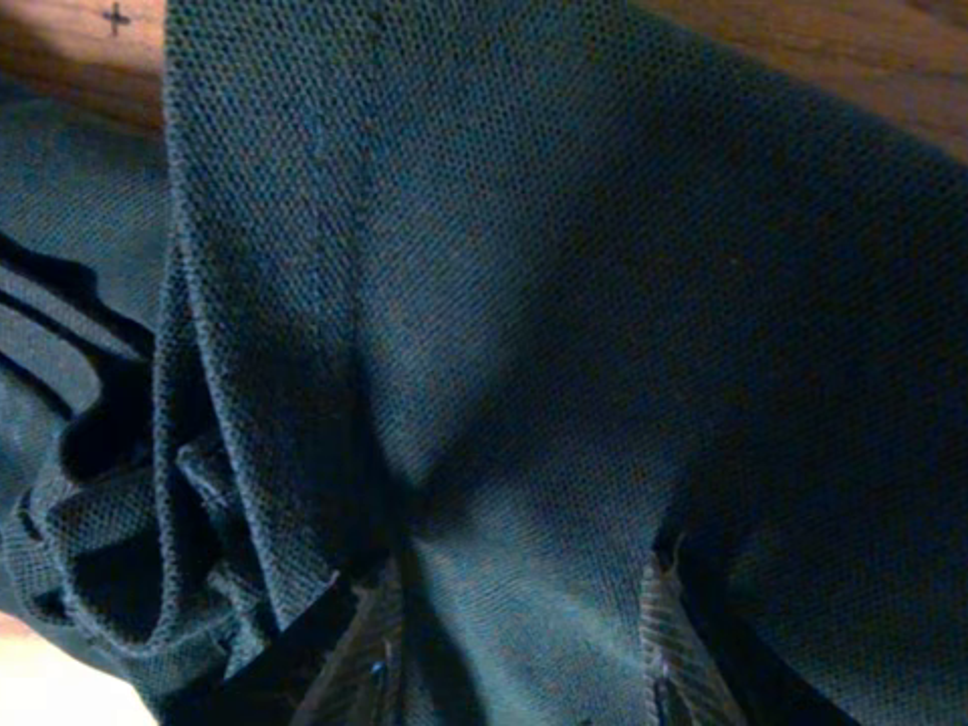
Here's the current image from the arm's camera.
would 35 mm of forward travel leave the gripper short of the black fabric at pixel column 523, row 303 no
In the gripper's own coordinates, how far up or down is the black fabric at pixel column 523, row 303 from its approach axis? up by 40 mm
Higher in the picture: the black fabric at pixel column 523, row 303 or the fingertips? the black fabric at pixel column 523, row 303
